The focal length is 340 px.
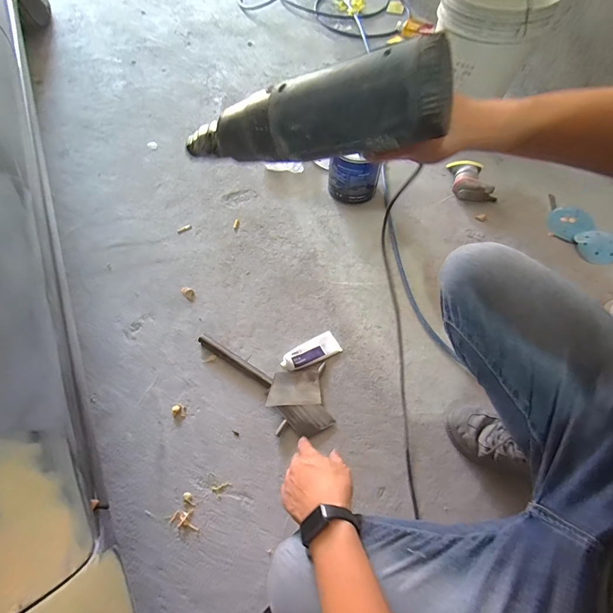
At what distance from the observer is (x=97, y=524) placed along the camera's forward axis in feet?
1.313

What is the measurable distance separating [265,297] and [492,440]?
0.572 m

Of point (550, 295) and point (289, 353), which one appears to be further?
point (289, 353)

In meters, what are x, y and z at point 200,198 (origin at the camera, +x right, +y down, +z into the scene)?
(-0.316, -0.321, 0.997)

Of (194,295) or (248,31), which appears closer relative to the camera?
(194,295)

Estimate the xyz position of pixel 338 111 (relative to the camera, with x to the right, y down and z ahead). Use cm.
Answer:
(2.6, -15.7, 27.0)

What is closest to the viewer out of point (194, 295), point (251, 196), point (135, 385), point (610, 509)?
point (610, 509)

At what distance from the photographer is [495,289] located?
0.412 m

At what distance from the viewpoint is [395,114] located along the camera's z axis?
0.821 ft

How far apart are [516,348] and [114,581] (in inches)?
21.29

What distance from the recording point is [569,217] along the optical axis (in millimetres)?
964

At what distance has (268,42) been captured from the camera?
4.358 feet

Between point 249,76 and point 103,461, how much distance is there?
1.307 meters

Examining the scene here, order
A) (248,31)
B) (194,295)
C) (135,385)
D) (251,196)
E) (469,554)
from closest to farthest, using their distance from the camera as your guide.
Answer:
1. (469,554)
2. (135,385)
3. (194,295)
4. (251,196)
5. (248,31)

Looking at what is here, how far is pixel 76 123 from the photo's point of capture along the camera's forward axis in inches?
44.25

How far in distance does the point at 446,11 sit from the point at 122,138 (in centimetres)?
102.0

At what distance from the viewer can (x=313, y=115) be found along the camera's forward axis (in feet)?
0.919

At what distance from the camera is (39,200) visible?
60.2 centimetres

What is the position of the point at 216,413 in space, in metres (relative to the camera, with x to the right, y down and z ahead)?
(-0.193, 0.229, 0.716)

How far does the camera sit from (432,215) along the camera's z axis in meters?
0.969

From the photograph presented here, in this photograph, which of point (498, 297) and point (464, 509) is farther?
point (464, 509)

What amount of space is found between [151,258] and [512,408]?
866mm

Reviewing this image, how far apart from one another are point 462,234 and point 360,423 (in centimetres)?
61.0
